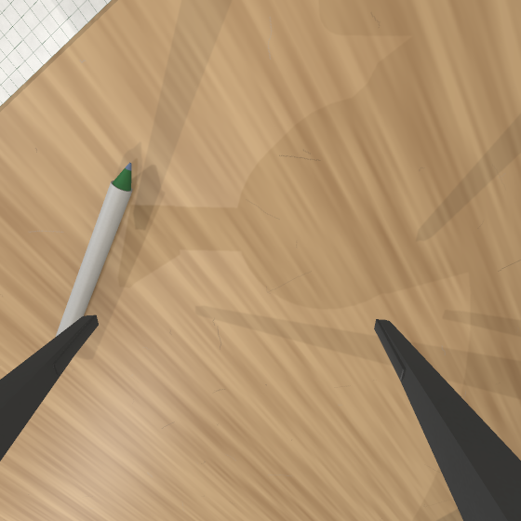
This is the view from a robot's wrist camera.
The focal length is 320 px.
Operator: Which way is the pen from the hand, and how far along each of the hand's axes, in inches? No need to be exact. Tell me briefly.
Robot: Estimate: 2 in left, 1 in up and 0 in forward.
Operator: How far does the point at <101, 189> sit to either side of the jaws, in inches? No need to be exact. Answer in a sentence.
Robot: My estimate is 2 in left.
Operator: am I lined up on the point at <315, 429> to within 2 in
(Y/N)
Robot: N.
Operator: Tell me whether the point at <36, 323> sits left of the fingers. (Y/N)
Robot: Y.
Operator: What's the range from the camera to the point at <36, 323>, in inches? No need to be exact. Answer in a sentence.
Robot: That's 6 in.
